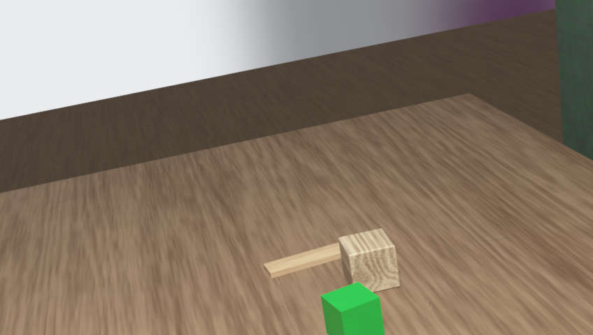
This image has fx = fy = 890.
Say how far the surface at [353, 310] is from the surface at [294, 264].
17 cm
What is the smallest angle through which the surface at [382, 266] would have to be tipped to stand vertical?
0 degrees
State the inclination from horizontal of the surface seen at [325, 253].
1 degree
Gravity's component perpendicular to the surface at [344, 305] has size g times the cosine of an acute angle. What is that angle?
0 degrees
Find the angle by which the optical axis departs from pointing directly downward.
71 degrees
